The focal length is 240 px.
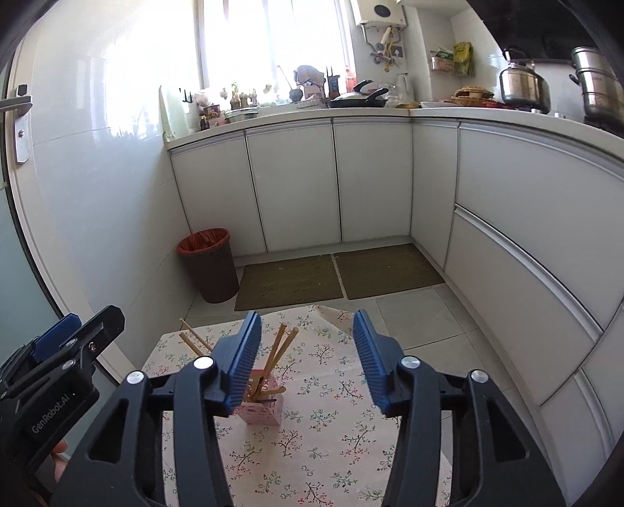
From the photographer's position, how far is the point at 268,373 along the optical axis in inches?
13.79

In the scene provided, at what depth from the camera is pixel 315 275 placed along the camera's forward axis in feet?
3.988

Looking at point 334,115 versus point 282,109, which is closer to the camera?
point 334,115

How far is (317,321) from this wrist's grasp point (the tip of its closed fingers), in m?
0.461

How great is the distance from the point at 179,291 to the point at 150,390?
1.100m

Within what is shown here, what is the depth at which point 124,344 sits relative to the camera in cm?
57.5

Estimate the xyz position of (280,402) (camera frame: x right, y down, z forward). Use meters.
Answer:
(-0.052, 0.274, 0.393)

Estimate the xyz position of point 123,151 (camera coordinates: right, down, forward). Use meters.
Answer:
(-0.680, -0.388, 0.625)

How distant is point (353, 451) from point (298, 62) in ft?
6.462

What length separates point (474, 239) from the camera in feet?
2.313

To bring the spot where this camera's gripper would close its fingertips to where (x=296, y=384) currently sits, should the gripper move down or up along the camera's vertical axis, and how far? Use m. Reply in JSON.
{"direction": "down", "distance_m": 0.222}

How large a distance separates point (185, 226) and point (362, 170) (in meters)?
0.945

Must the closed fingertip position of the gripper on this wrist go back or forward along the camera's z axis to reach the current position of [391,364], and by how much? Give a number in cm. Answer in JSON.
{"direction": "back", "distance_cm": 4.2}

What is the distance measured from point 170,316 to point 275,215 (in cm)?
70.2

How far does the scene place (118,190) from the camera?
0.619 metres

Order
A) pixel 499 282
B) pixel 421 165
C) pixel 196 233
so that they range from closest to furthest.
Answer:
pixel 499 282, pixel 421 165, pixel 196 233

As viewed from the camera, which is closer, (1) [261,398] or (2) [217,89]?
(1) [261,398]

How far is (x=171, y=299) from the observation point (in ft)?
3.051

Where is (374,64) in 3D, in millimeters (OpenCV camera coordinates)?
(460, -1330, 1216)

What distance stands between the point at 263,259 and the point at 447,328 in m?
0.998

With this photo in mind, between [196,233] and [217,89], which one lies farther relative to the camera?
[217,89]

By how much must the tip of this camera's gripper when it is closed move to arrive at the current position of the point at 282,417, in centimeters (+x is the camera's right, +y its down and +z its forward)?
(-4.9, 26.4, 24.7)

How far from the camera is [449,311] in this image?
2.838 ft

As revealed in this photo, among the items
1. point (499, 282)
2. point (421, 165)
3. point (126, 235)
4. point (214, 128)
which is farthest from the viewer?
point (421, 165)

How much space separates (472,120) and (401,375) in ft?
2.784

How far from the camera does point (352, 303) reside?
1005 mm

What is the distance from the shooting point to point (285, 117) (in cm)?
93.8
